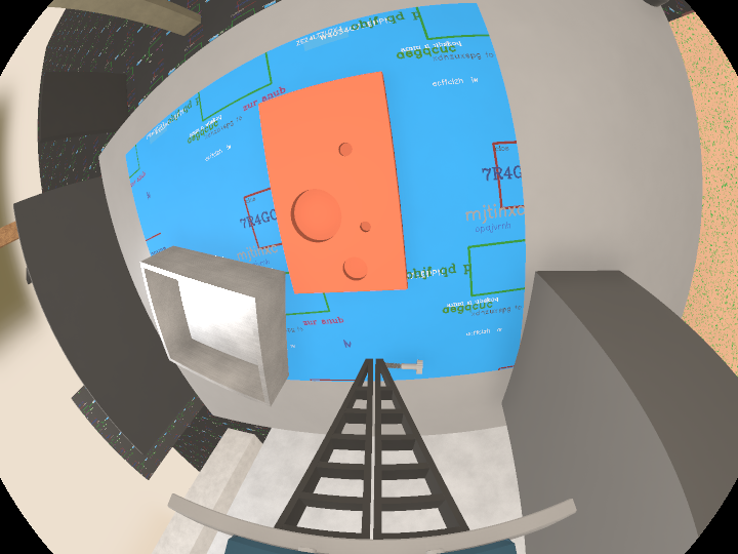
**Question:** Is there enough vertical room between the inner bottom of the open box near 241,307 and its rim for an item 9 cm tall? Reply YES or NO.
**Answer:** NO

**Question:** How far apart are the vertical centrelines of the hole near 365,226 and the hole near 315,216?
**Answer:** About 4 cm

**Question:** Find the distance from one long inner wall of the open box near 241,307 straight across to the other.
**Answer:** About 13 cm

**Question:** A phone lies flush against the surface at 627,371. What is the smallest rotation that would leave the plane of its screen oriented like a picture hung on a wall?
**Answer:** About 0°

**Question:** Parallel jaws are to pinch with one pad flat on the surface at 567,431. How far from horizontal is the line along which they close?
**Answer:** About 0°

